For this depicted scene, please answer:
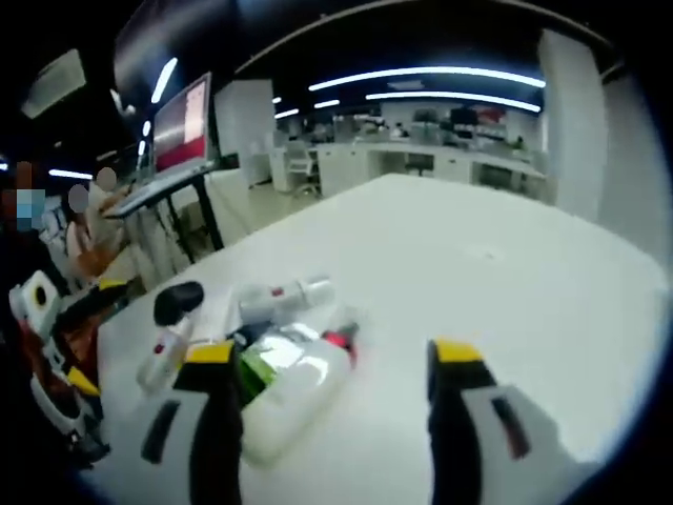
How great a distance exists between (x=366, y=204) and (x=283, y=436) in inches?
22.89

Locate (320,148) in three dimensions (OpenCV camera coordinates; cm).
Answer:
(-20.4, -141.8, 286.6)

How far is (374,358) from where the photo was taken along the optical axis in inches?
8.13

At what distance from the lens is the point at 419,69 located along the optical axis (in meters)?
3.177

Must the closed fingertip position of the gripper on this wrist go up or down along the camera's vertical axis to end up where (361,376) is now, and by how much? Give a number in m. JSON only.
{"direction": "down", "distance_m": 0.068}

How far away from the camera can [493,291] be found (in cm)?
25.8

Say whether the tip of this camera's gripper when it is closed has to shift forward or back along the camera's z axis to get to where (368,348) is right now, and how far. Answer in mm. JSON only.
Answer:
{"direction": "forward", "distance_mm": 90}

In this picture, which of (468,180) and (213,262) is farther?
(468,180)

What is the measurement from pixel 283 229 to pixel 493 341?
47.0 cm

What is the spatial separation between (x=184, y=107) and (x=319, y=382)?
2.288ft

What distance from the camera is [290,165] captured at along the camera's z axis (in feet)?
11.525

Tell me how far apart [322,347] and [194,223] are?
203.5cm

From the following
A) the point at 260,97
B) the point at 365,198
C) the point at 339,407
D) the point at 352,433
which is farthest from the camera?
the point at 260,97

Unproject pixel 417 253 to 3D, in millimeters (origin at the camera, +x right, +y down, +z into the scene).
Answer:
(148, 6, 372)

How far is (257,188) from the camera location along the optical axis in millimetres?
4407

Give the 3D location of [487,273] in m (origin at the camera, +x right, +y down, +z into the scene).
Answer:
(0.249, 0.038, 0.296)

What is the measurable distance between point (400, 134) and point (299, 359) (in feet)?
16.765

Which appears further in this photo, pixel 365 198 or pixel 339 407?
pixel 365 198

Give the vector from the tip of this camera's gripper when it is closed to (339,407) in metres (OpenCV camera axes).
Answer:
(-0.007, 0.087, 0.034)

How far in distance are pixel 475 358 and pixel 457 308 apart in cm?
19.4

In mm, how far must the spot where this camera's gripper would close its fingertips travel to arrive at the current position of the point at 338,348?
63

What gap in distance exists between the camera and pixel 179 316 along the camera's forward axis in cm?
26.3

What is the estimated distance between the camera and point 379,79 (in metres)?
3.721

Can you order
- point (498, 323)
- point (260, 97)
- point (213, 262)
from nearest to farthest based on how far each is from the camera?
point (498, 323) < point (213, 262) < point (260, 97)

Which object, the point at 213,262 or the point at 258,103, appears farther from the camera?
the point at 258,103

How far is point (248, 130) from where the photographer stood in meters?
3.894

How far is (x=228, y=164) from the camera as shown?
13.072 ft
